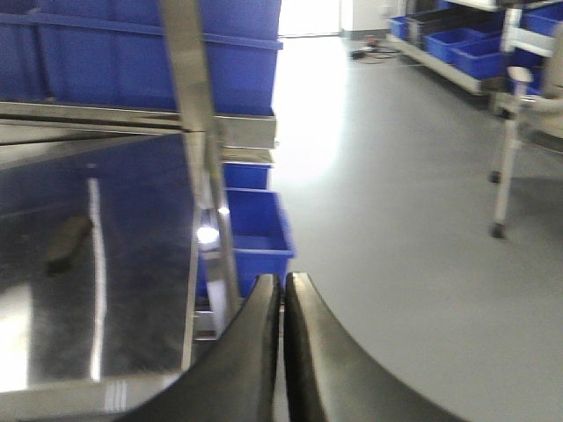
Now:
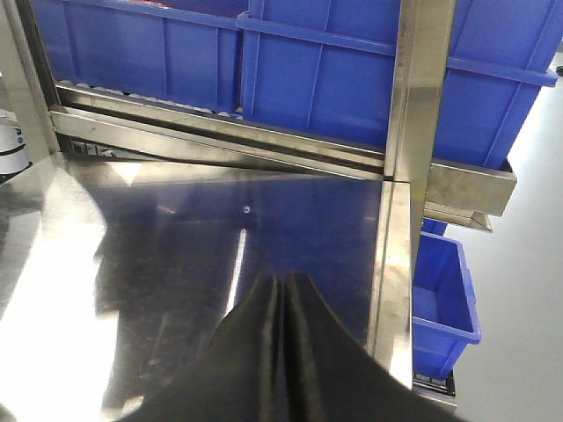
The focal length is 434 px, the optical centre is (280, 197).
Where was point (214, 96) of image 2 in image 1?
[22, 86]
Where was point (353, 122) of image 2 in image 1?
[152, 93]
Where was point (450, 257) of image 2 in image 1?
[270, 203]
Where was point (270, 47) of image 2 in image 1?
[65, 36]
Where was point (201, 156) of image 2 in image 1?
[23, 136]
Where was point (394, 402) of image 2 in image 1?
on the gripper
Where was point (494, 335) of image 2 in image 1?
[318, 261]
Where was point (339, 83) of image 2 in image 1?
[134, 62]
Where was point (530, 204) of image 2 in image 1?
[334, 160]
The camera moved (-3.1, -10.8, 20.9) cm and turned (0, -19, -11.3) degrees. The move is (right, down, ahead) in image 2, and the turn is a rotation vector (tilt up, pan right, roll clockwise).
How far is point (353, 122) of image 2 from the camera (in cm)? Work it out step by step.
Match in image 1: (152, 93)
Lens distortion: small
Without the rotation = (152, 93) rotated by (0, 19, 11.3) degrees = (320, 88)
Parallax in y = 88 − 122 = -34 px
Pixels from centre = 88 − 197 = -109 px
Depth = (focal length × move down − pixels from centre × move ahead) / parallax = (434 × (-10.8) − (-109) × 20.9) / (-34) = (-4687.2 − (-2278.1)) / (-34) = -2409.1 / (-34) = 70.9 cm
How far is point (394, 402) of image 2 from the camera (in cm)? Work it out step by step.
Match in image 1: it moves with the camera, so can't triangulate
Estimated depth ≈ 6.3 cm
